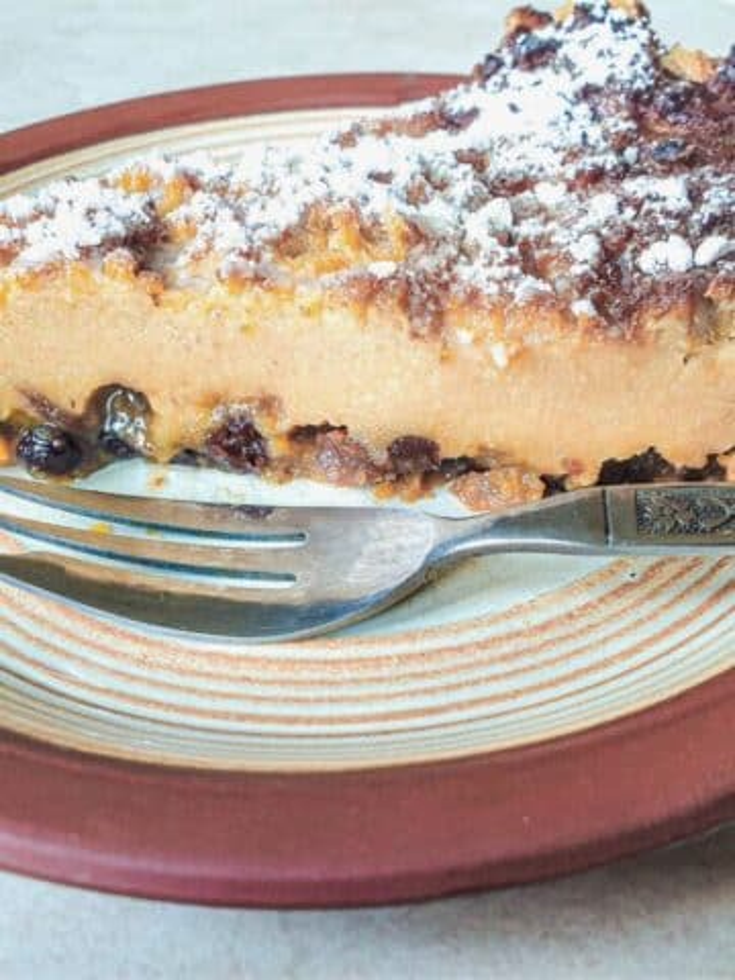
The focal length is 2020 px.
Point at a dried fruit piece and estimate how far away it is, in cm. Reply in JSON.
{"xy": [50, 450], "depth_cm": 31.5}
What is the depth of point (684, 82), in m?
0.330
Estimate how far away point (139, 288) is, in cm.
30.2
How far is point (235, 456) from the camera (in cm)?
31.6
